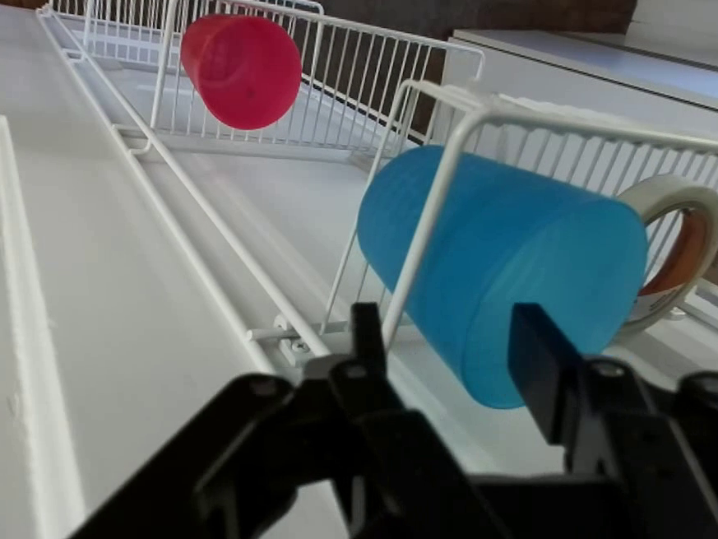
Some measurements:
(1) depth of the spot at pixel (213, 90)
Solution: 419 mm.
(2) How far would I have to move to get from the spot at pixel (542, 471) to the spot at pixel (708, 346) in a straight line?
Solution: 205 mm.
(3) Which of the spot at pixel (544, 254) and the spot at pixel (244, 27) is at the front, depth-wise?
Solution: The spot at pixel (544, 254).
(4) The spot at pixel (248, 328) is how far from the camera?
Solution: 249 mm.
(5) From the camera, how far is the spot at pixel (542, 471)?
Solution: 219 mm.
